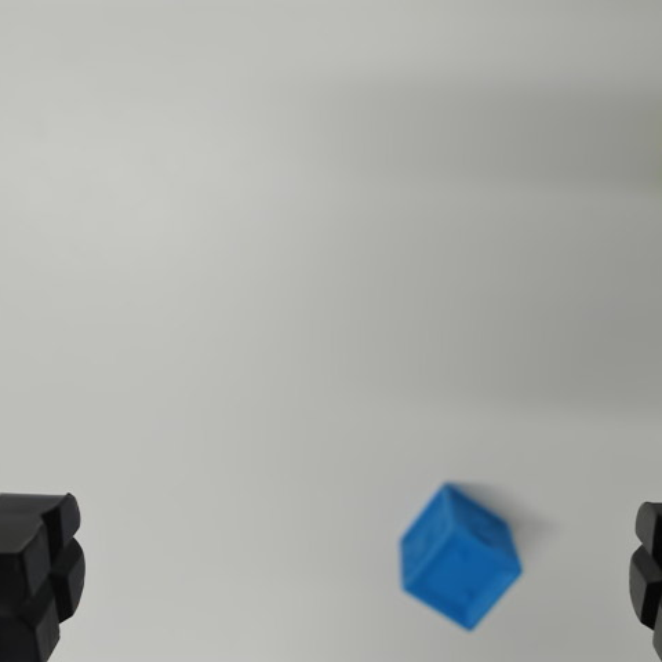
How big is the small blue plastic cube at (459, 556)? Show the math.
True size ~ 7.2 cm
Opposite edges: (425, 602), (493, 514)
Apparent size = sqrt((493 - 425)**2 + (602 - 514)**2) = 111 px
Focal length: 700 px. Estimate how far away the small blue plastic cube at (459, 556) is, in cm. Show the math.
Distance from the camera = focal length * true size / apparent size = 700 * 7.2 / 111 = 45.4 cm
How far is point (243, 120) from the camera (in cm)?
40.2
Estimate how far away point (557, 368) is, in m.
0.442
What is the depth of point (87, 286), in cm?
43.0
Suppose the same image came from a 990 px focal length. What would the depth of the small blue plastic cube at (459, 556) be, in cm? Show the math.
Distance from the camera = focal length * true size / apparent size = 990 * 7.2 / 111 = 64.2 cm
